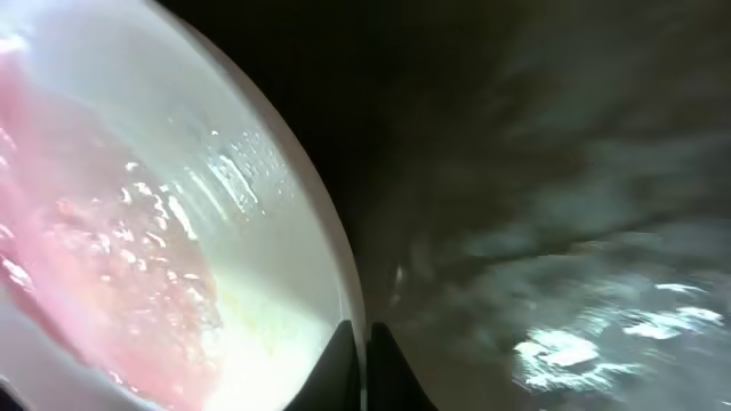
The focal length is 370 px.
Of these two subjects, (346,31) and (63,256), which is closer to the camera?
(346,31)

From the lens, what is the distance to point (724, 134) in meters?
0.09

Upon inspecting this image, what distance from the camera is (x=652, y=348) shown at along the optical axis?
10.6 cm

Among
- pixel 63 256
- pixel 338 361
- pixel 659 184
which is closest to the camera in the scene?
pixel 338 361

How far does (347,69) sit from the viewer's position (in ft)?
0.33

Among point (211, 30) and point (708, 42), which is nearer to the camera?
point (708, 42)

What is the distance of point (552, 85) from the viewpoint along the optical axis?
90 millimetres

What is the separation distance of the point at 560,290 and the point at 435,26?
8.1 cm

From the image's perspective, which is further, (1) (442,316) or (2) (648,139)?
(1) (442,316)

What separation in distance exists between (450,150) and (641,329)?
0.07 meters

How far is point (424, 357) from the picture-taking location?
126 millimetres

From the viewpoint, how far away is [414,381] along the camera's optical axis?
2.51 inches

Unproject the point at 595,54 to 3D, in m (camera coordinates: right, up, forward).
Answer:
(0.054, 0.035, 0.086)

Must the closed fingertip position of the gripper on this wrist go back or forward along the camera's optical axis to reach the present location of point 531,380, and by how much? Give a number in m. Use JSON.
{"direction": "forward", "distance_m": 0.024}

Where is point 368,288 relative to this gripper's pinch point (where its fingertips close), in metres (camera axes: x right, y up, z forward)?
(0.002, 0.007, 0.027)

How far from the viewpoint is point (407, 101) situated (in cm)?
9.9

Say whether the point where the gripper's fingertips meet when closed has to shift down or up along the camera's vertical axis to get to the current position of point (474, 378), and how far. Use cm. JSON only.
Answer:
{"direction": "down", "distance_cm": 2.4}

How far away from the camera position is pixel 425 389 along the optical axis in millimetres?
131

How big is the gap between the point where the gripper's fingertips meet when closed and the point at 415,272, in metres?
0.03

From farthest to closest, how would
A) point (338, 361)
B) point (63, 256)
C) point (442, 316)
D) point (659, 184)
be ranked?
point (63, 256) → point (442, 316) → point (659, 184) → point (338, 361)

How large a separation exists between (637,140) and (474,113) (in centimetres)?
3.9

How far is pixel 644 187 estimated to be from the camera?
93 mm

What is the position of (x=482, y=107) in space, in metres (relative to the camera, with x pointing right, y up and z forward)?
(0.031, 0.025, 0.095)

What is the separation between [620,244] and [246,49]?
116 millimetres

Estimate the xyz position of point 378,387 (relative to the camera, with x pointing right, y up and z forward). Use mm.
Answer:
(3, -31, 62)

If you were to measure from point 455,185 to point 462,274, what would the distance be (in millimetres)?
28
